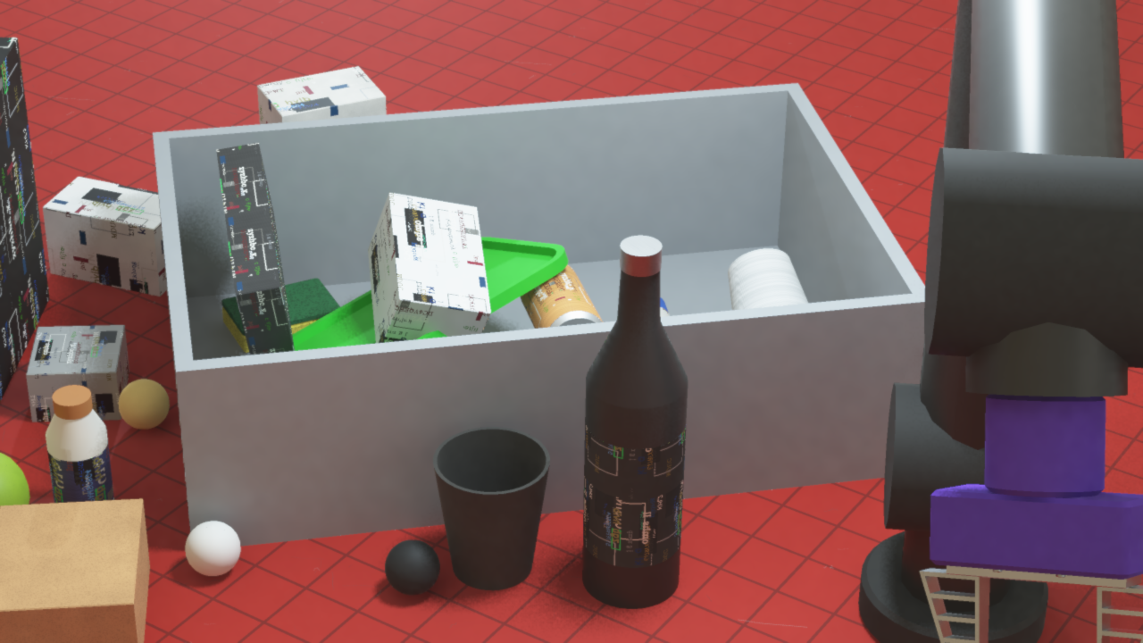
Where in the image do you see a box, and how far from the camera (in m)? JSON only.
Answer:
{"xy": [254, 250], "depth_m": 1.964}

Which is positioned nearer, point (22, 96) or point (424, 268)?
point (424, 268)

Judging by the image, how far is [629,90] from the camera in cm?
258.3

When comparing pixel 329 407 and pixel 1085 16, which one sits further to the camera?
pixel 329 407

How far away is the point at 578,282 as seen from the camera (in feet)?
6.591

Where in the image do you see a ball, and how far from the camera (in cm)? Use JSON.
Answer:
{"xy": [144, 404], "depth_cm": 199.0}

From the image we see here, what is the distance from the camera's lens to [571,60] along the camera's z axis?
2.647 metres

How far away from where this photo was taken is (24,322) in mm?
2114

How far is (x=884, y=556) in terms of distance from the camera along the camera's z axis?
1.820 meters

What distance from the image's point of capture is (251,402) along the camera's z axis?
1810 mm

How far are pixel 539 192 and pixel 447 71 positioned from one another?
0.450 meters

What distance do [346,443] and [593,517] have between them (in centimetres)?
20.8

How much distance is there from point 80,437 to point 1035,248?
0.930 meters

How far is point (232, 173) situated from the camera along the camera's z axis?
2030 millimetres

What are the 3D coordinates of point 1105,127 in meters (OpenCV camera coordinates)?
(0.281, -0.102, 1.243)

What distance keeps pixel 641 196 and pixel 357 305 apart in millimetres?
322

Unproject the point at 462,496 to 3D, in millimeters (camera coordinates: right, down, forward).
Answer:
(-83, 132, 1779)

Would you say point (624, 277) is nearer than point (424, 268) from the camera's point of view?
Yes

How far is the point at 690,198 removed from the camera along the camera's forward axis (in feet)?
7.365
